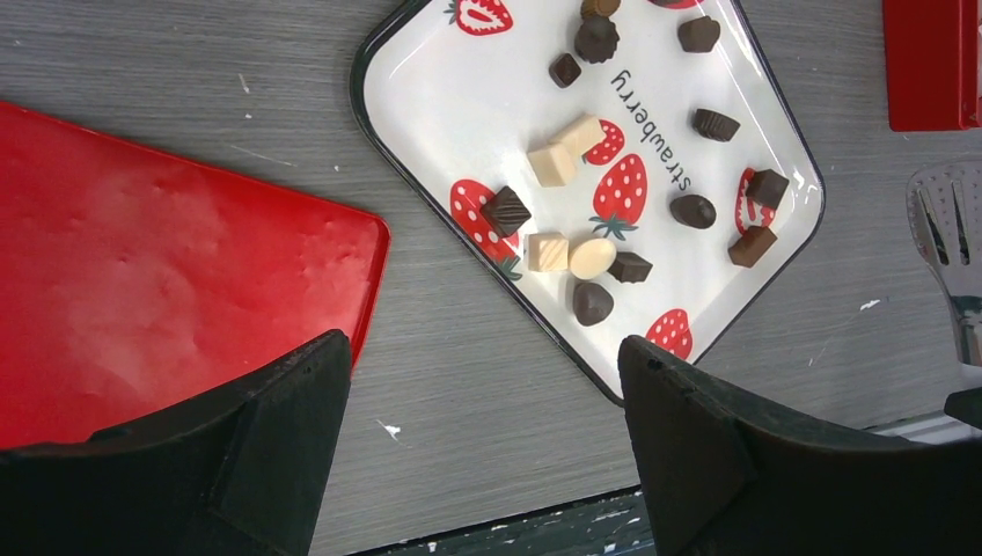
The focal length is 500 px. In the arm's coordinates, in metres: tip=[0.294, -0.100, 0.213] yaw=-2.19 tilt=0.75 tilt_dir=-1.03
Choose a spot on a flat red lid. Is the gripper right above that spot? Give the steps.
Flat red lid: pixel (139, 266)
Going straight down, the gripper lands at: (383, 252)
Gap right in the picture ≈ -0.138 m
Gap up in the picture ≈ -0.001 m
Picture right, in the arm's axes = (cos(yaw), sin(yaw)) = (cos(-2.19), sin(-2.19)) = (-0.580, -0.814)
Picture up, in the arm's axes = (-sin(yaw), cos(yaw)) = (0.814, -0.580)
Move = gap right × picture right + gap up × picture up = -0.138 × (-0.580, -0.814) + (-0.001) × (0.814, -0.580) = (0.079, 0.113) m
Target = tip + move = (0.294, -0.100) + (0.079, 0.113) = (0.373, 0.013) m
Length of the move = √(0.079² + 0.113²) = 0.138 m
Lined up (within 0.02 m)? 0.138 ≥ 0.02, so no
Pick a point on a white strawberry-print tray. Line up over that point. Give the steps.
White strawberry-print tray: pixel (463, 104)
Going straight down, the gripper lands at: (383, 252)
Gap right in the picture ≈ 0.055 m
Gap up in the picture ≈ 0.095 m
Picture right, in the arm's axes = (cos(yaw), sin(yaw)) = (cos(-2.19), sin(-2.19)) = (-0.580, -0.814)
Picture up, in the arm's axes = (-sin(yaw), cos(yaw)) = (0.814, -0.580)
Move = gap right × picture right + gap up × picture up = 0.055 × (-0.580, -0.814) + 0.095 × (0.814, -0.580) = (0.045, -0.100) m
Target = tip + move = (0.294, -0.100) + (0.045, -0.100) = (0.339, -0.200) m
Length of the move = √(0.045² + (-0.100)²) = 0.110 m
Lined up before moving (within 0.02 m)? 0.110 ≥ 0.02, so no
